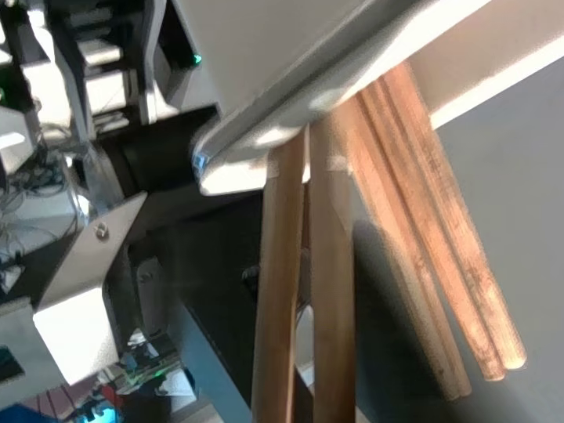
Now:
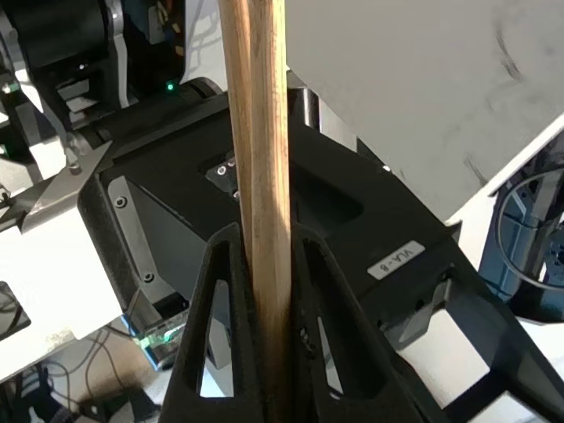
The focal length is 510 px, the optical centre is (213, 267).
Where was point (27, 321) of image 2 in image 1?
[19, 372]
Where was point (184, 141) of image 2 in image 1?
[228, 224]
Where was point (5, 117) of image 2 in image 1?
[8, 57]
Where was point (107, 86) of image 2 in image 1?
[134, 44]
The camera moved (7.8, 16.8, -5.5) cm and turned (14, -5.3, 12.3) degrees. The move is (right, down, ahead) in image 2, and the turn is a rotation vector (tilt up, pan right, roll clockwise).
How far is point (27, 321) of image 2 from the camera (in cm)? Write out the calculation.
Match in image 1: (19, 372)
Lens distortion: small
With the camera's turn undone = (19, 372) rotated by (-14, 5.3, -12.3) degrees = (98, 544)
Shift in y = 544 - 321 = 223 px
Pixels from centre = 544 - 267 = 277 px
Depth = (focal length * move down - pixels from centre * move ahead) / shift = (510 * 16.8 - 277 * (-5.5)) / 223 = (8568 - (-1523.5)) / 223 = 10091.5 / 223 = 45.3 cm
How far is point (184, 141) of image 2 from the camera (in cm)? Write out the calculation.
Match in image 1: (228, 224)
Lens distortion: small
With the camera's turn undone = (228, 224) rotated by (-14, 5.3, -12.3) degrees = (280, 341)
Shift in y = 341 - 141 = 200 px
Pixels from centre = 341 - 267 = 74 px
Depth = (focal length * move down - pixels from centre * move ahead) / shift = (510 * 16.8 - 74 * (-5.5)) / 200 = (8568 - (-407)) / 200 = 8975 / 200 = 44.9 cm
